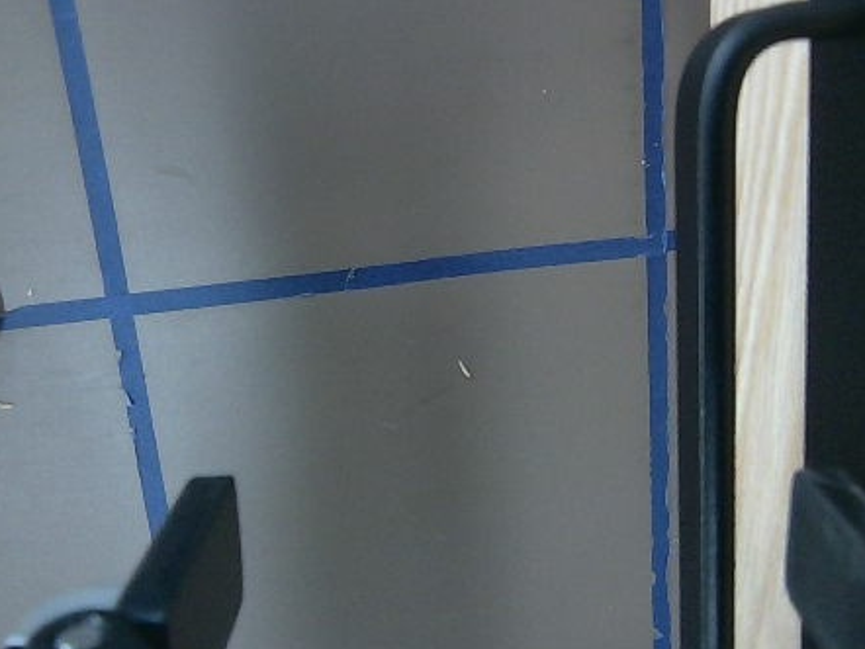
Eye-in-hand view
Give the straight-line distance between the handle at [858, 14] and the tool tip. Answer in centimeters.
about 11.8 cm
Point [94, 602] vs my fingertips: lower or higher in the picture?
lower
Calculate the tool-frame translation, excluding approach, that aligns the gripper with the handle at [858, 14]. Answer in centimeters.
7.0 cm right and 8.4 cm up
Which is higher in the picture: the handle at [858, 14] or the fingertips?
the handle at [858, 14]
